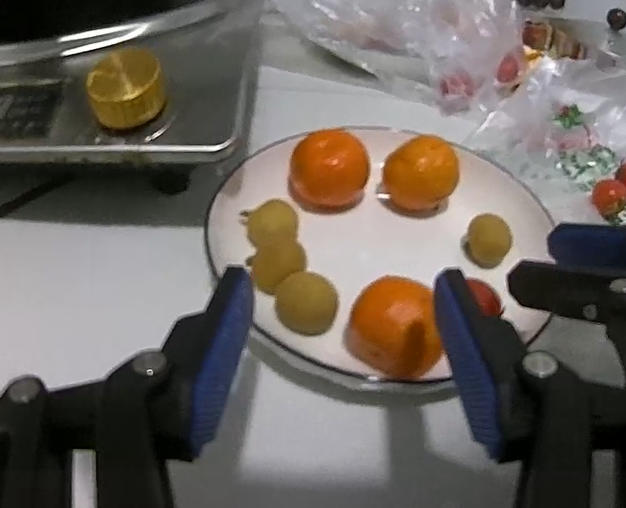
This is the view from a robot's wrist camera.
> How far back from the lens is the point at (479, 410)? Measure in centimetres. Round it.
8
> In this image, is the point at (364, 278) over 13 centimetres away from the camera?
Yes
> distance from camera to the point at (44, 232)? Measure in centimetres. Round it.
23
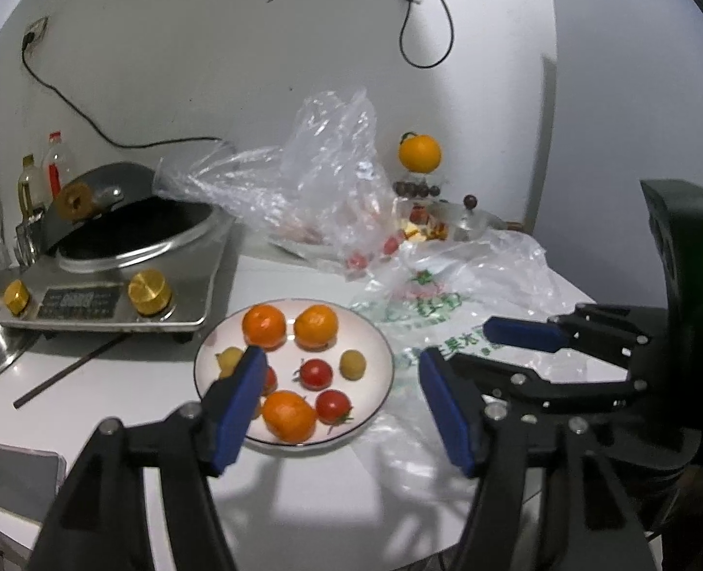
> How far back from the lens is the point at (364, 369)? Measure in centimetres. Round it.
26
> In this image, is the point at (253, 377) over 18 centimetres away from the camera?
No
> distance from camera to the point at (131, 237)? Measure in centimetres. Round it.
29
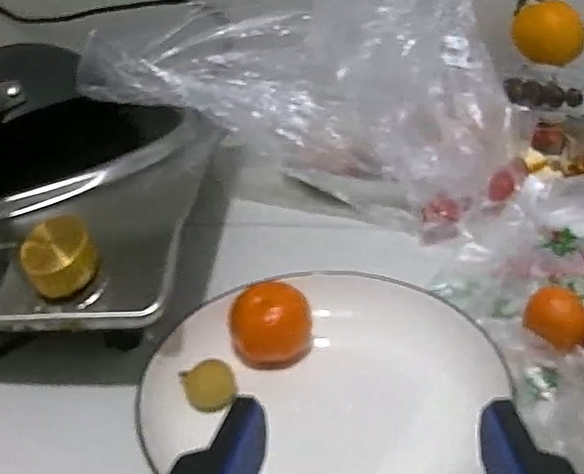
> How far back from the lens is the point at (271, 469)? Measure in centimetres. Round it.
21
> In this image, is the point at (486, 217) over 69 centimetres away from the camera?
No
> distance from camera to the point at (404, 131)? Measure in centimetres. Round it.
39
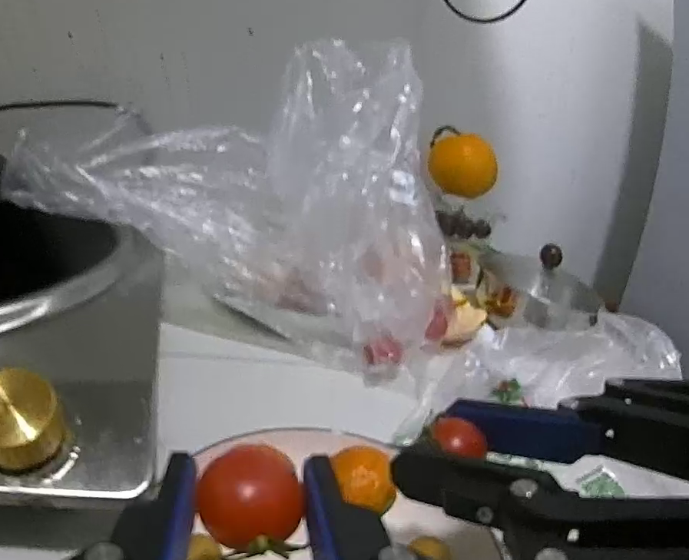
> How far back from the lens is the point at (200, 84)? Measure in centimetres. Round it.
55
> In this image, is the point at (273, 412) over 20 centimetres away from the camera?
Yes
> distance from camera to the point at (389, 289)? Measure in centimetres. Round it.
38
